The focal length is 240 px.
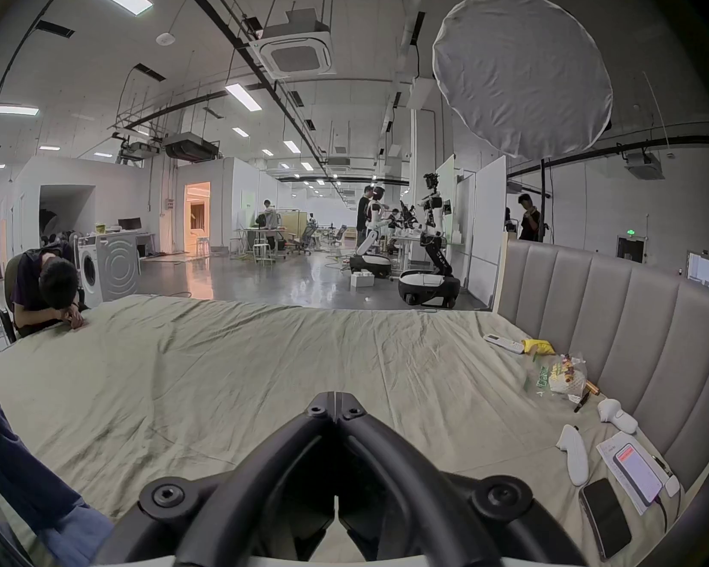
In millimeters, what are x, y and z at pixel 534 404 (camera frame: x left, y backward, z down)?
(-415, -410, 266)

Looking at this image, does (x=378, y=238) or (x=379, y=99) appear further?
(x=379, y=99)

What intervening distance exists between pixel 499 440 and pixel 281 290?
10.711 ft

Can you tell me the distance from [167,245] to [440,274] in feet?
24.501

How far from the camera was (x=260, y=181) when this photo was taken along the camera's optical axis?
7000mm

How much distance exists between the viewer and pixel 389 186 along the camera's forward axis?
274.86 inches

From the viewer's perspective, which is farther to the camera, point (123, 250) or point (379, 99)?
point (379, 99)

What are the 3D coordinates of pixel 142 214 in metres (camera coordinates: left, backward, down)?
(6.374, -5.293, -2.185)

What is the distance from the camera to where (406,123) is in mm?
5928

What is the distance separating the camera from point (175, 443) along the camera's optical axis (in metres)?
0.264

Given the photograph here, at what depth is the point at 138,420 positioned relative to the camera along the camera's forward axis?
276 millimetres

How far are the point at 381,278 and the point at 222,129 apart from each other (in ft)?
21.824

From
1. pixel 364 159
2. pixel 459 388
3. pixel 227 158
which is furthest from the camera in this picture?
pixel 364 159

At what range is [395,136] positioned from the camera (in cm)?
641.0

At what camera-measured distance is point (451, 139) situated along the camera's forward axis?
209.41 inches

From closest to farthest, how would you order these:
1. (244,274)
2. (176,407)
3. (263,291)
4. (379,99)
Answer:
1. (176,407)
2. (263,291)
3. (244,274)
4. (379,99)

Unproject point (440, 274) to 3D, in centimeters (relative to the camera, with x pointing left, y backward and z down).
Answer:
(-99.4, -271.5, -10.3)

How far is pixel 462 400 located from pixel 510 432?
0.431ft

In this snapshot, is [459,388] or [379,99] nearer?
[459,388]

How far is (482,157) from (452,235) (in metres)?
4.395

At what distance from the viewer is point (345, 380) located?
0.528 m

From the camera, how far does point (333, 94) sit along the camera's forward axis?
5487 millimetres

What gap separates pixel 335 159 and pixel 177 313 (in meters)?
7.546
